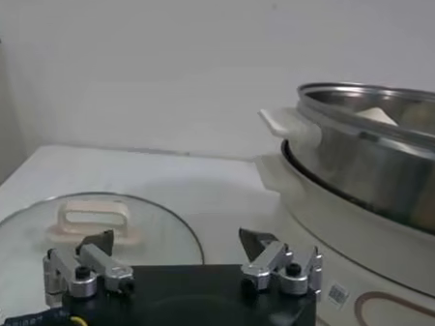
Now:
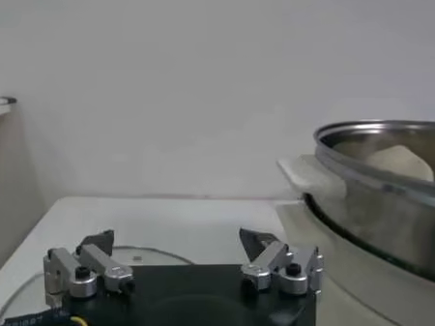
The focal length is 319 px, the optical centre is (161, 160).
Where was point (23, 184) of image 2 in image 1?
[5, 129]
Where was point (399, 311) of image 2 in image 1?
[356, 248]
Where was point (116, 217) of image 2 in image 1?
[98, 166]
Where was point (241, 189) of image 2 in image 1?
[223, 148]
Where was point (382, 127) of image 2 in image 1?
[361, 90]
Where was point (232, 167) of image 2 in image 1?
[216, 126]
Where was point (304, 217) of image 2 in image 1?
[280, 165]
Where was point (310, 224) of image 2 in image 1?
[286, 172]
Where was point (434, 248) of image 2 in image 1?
[394, 189]
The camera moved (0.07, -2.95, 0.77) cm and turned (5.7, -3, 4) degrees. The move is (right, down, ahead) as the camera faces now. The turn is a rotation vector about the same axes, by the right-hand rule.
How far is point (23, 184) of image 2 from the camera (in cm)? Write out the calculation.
Match in image 1: (5, 129)
Lens distortion: small
With the camera's turn undone = (5, 129) rotated by (-5.7, 3, -4) degrees = (25, 171)
Shift in y = 171 - 184 = -13 px
Pixels from centre = 171 - 160 = 11 px
Depth = (focal length * move down - pixels from centre * move ahead) / shift = (319 * (-2.95) - 11 * 0.77) / (-13) = (-941.05 - 8.47) / (-13) = -949.52 / (-13) = 73.0 cm
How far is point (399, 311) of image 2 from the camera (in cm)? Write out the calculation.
Match in image 1: (356, 248)
Lens distortion: small
With the camera's turn undone = (356, 248) rotated by (-5.7, 3, -4) degrees = (394, 271)
Shift in y = 271 - 311 = -40 px
Pixels from centre = 271 - 160 = 111 px
Depth = (focal length * move down - pixels from centre * move ahead) / shift = (319 * (-2.95) - 111 * 0.77) / (-40) = (-941.05 - 85.47) / (-40) = -1026.52 / (-40) = 25.7 cm
